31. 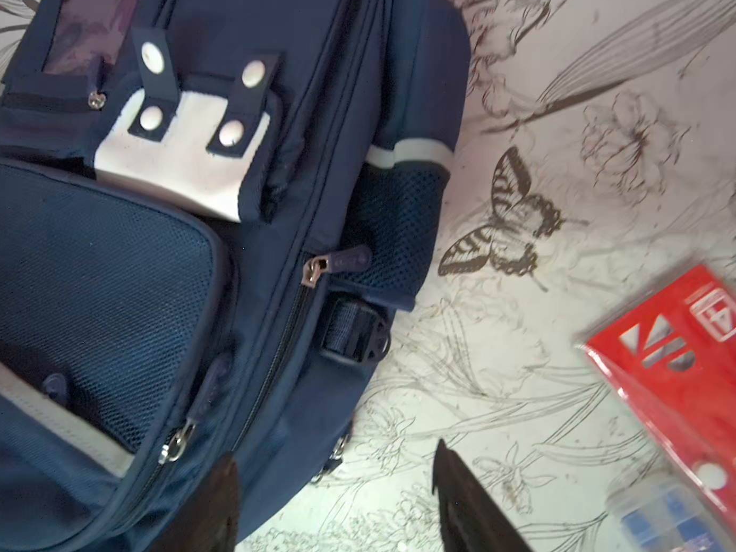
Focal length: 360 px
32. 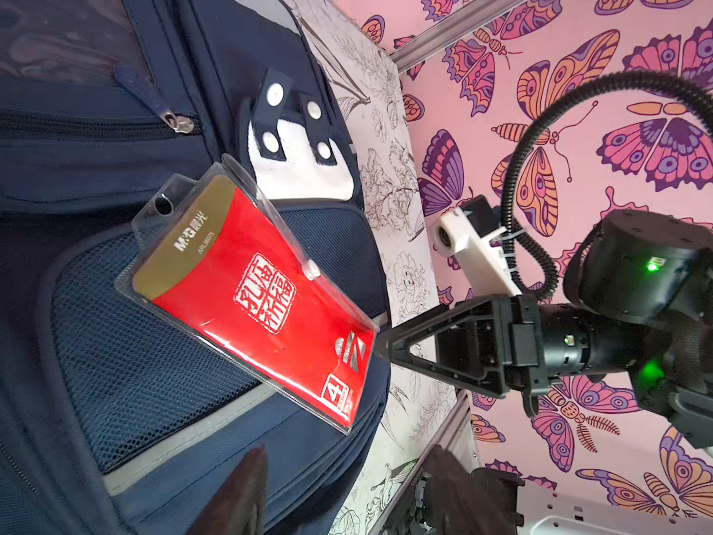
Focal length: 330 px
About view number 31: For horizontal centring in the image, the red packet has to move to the left.
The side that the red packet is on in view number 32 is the left.
